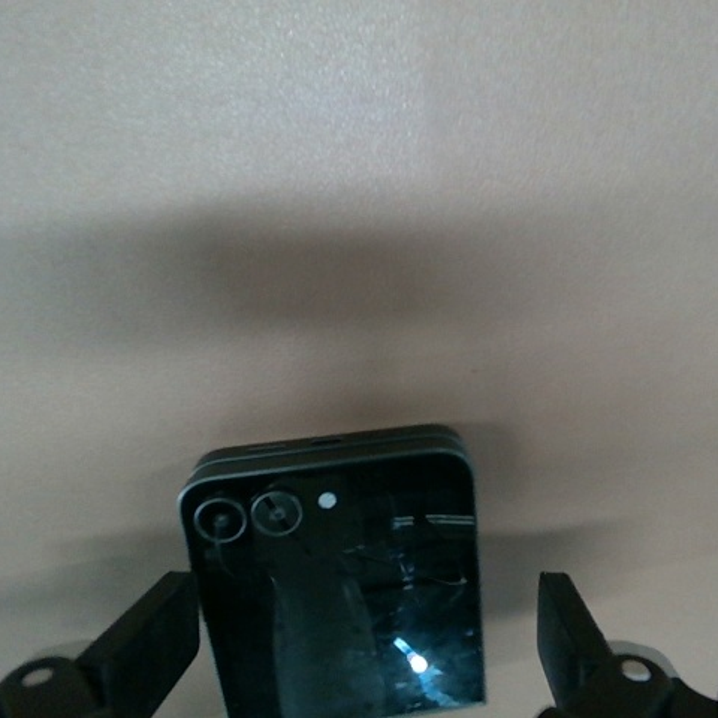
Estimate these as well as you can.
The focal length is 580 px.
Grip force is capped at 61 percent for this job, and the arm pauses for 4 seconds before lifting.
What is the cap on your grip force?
Grip force is capped at 61 percent.
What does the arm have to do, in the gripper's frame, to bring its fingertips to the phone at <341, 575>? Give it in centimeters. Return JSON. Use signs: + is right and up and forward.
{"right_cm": -1, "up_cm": 1, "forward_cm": -2}
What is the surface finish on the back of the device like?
Glossy and reflective
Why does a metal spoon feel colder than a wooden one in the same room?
Metal conducts heat away from your hand faster than wood does.
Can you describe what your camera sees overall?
A dark folded phone with two round camera lenses lies at the bottom of the view, between two black gripper fingers. Around it is a plain, pale beige surface with soft shadows across it.
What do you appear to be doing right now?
Getting ready to grasp a phone
